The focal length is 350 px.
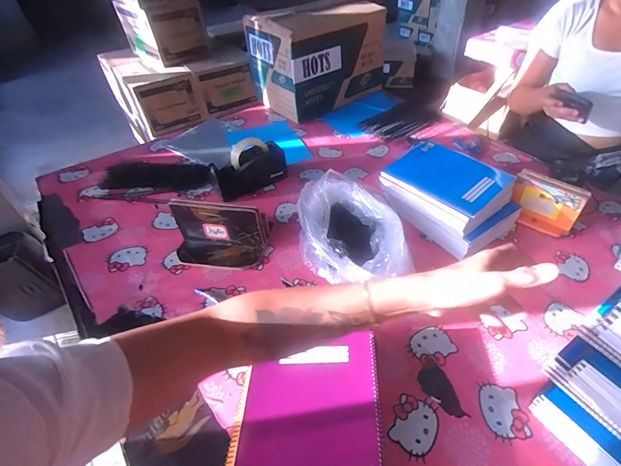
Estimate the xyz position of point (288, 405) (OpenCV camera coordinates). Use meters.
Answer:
(-0.031, 0.256, 0.528)

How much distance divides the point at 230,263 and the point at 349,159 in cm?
53.7

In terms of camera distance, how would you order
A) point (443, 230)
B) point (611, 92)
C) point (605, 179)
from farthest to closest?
1. point (605, 179)
2. point (611, 92)
3. point (443, 230)

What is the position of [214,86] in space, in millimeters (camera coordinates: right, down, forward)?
(-622, -967, 2404)

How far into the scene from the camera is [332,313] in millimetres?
364

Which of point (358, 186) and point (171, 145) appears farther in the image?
point (171, 145)

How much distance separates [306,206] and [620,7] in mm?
942

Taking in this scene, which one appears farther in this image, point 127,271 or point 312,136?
point 312,136

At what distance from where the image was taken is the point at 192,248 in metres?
0.872

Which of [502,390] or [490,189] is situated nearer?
[502,390]

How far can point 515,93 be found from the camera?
1.044 m

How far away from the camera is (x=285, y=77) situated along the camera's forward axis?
122.2 centimetres

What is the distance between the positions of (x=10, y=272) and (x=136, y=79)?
1.244 meters

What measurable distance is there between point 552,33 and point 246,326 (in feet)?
3.658

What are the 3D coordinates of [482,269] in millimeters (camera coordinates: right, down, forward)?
(179, 38, 346)

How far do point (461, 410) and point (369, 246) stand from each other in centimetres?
37.1

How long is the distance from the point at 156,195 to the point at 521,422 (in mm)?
1006

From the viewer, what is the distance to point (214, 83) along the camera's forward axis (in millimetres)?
2388

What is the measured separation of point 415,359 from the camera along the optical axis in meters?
0.616

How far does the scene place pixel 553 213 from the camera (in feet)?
2.578

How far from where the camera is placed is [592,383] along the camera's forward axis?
41.9cm

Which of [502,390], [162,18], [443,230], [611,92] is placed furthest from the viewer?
[162,18]

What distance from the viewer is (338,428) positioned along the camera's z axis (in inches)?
19.11
